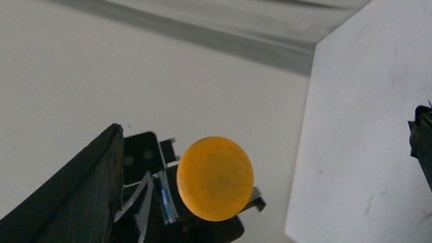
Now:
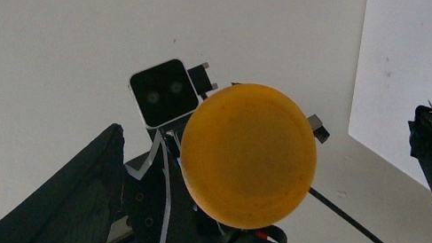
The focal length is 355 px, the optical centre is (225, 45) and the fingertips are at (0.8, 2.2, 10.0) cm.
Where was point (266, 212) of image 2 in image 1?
[223, 209]
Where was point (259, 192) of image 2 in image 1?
[220, 197]
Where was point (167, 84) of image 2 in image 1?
[141, 151]
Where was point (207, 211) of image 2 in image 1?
[189, 206]
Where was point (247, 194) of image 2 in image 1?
[214, 198]
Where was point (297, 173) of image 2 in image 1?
[242, 189]
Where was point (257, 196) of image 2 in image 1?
[219, 199]
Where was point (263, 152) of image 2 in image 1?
[224, 175]
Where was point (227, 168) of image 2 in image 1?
[204, 181]
